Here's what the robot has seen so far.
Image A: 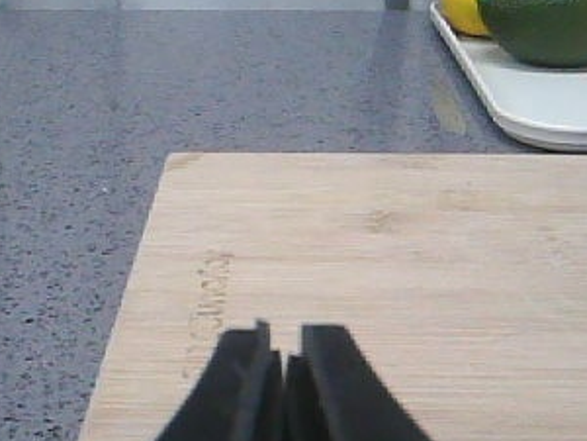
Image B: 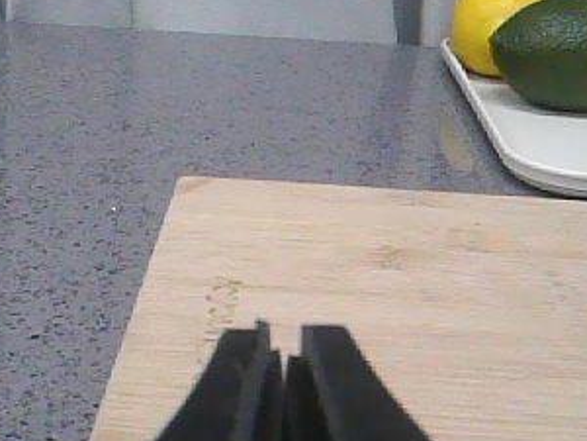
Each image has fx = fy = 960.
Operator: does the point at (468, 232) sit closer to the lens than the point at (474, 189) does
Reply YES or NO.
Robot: YES.
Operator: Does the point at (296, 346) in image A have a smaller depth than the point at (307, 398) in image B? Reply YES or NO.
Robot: NO.
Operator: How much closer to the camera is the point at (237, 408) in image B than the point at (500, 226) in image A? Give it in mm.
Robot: 229 mm.
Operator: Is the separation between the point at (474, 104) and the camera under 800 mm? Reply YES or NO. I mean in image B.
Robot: YES.
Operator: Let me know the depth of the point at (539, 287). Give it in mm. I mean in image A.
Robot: 291 mm.
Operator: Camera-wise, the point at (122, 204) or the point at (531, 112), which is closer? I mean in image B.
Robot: The point at (122, 204).
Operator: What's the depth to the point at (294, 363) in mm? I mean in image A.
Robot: 122 mm.
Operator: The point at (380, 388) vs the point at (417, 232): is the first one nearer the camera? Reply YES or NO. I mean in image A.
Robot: YES.
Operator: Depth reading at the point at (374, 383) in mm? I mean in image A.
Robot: 106 mm.
